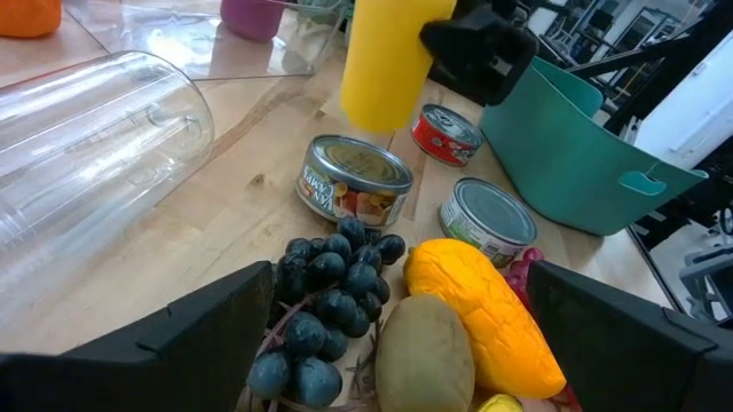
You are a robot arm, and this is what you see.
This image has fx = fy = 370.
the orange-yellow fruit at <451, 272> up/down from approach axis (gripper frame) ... Down 6 centimetres.
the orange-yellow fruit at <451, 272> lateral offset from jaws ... Right 4 centimetres.
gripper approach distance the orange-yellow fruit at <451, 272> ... 10 centimetres.
